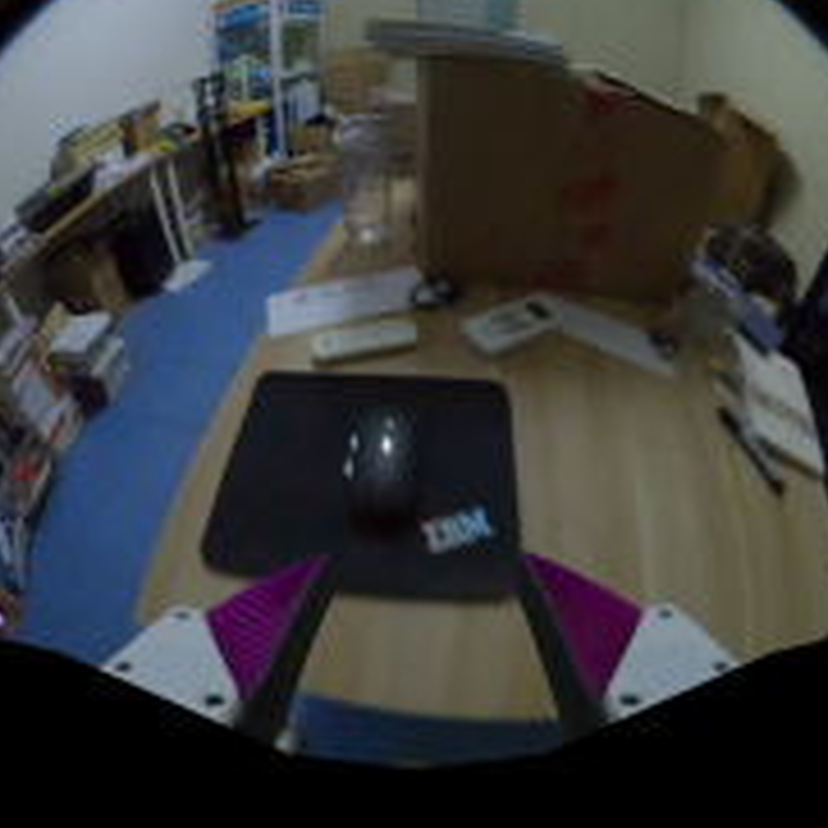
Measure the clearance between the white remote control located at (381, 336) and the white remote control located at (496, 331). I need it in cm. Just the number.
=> 5.3
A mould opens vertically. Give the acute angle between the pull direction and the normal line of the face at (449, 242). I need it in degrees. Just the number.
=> 89
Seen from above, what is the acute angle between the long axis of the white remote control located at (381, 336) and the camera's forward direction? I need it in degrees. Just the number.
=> 74
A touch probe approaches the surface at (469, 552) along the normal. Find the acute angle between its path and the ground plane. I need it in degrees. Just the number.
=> 90
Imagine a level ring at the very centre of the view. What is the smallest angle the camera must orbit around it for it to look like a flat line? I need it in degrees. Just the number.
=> 51
